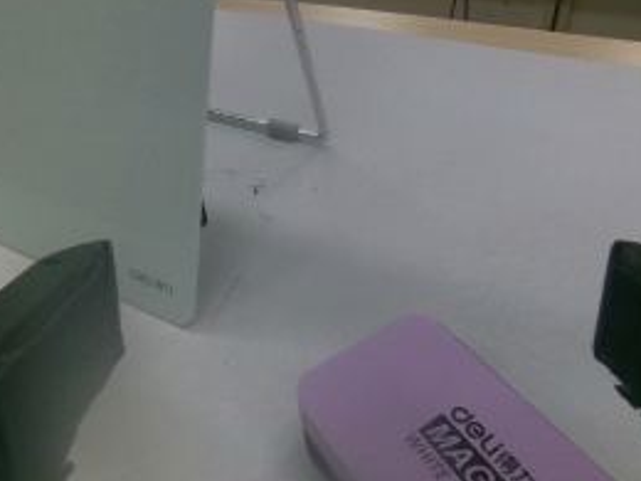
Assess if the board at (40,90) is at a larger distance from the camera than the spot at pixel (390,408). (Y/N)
Y

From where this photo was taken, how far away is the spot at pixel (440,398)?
about 14.6 centimetres

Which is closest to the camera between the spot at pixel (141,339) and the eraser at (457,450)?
the eraser at (457,450)

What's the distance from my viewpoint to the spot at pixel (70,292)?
about 7.6 centimetres

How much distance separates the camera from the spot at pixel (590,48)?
about 43.4 centimetres

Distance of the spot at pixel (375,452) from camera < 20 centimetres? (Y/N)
Y

